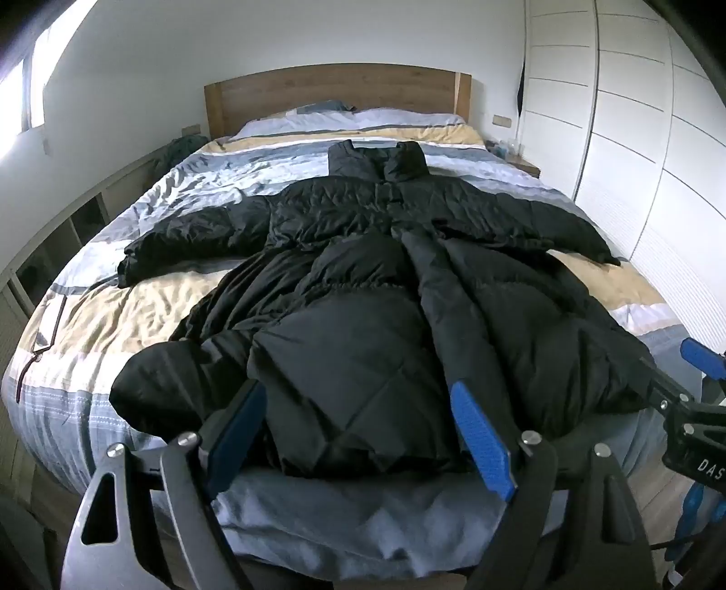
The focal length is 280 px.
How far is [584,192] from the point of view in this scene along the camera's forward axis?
1152 mm

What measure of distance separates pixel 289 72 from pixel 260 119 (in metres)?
0.40

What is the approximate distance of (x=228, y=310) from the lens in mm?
333

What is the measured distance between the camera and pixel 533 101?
1333 millimetres

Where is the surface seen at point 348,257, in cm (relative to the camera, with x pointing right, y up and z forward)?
(-1.5, 5.6, 32.5)

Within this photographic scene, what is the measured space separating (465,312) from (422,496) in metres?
0.17

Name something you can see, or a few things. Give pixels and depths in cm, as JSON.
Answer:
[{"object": "bed", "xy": [318, 522], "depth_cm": 17.3}, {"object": "black puffer coat", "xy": [363, 282], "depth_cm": 30.8}]

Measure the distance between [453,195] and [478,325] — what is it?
0.45 meters

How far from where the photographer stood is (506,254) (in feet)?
1.22

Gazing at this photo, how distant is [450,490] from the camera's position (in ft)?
0.64

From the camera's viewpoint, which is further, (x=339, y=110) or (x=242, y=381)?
(x=339, y=110)

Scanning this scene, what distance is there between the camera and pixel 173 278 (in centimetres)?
42.9

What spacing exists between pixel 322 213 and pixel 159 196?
757 millimetres

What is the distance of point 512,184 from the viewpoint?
80.4cm

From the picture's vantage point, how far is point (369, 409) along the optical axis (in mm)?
194

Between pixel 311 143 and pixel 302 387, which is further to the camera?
pixel 311 143

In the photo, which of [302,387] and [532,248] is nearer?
[302,387]

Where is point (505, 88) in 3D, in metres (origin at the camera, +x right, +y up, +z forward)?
(1.104, 1.655, 1.415)
